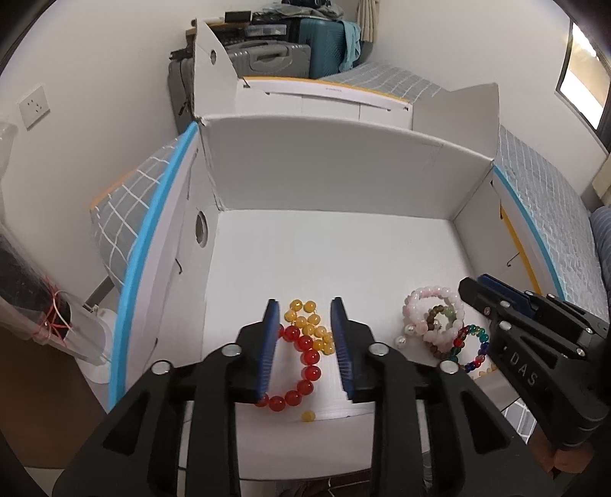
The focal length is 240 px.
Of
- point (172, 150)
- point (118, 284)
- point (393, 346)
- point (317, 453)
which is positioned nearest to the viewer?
point (317, 453)

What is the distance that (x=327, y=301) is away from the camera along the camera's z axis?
0.218m

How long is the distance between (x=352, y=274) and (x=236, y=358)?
0.585 feet

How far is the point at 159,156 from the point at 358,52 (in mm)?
985

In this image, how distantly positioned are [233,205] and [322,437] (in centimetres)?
25.1

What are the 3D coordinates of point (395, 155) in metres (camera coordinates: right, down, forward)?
(0.091, -0.096, 0.210)

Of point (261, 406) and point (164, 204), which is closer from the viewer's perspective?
point (164, 204)

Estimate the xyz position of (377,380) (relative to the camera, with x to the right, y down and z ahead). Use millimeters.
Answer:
(24, 43, 67)

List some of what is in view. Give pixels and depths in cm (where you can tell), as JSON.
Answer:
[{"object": "multicolour bracelet", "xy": [472, 344]}, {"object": "loose yellow bead", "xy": [308, 417], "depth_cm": 15.9}, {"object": "red bead bracelet", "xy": [306, 363]}, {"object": "white cardboard box", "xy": [336, 237], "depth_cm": 25.8}, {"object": "yellow bead bracelet", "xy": [309, 325]}]

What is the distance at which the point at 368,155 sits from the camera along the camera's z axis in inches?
8.28

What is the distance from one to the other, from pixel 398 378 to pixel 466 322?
8.82 inches

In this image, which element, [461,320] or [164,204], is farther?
[461,320]

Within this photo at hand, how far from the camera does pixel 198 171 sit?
0.180m

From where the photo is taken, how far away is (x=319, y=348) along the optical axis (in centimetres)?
18.7

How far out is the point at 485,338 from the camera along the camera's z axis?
197 millimetres

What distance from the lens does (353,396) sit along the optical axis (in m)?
0.066

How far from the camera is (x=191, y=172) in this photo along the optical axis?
161 mm

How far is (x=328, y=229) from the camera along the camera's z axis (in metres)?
0.263
